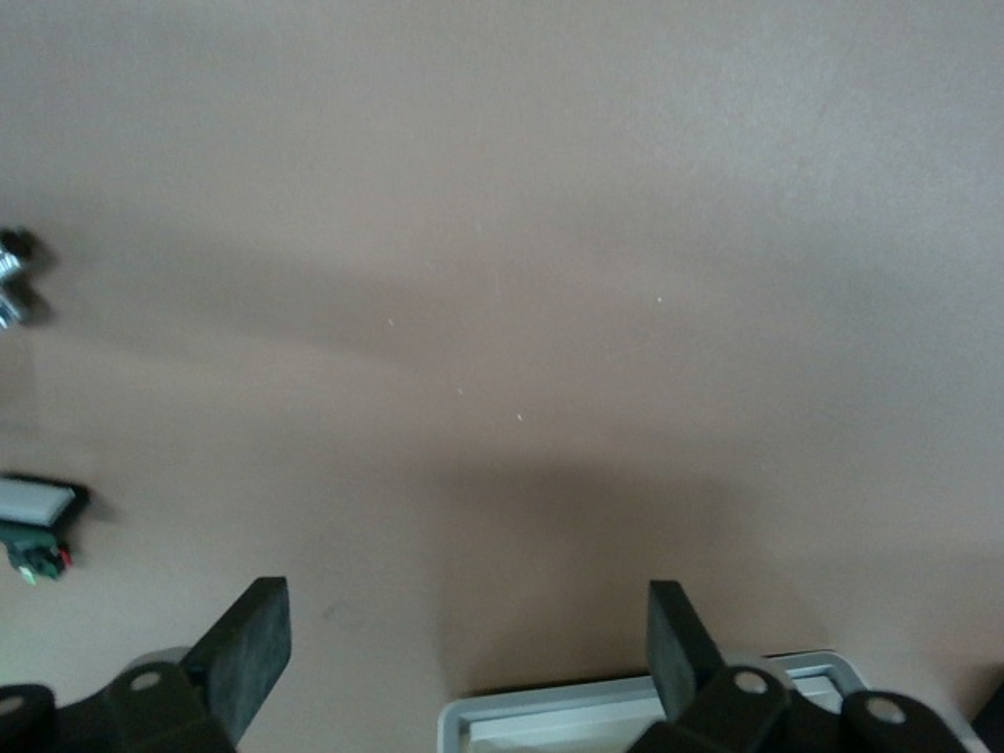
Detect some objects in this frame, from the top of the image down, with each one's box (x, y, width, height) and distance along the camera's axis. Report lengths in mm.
shiny metal part: [0, 227, 31, 102]; 278 mm
gray plastic tray: [438, 651, 430, 102]; 409 mm

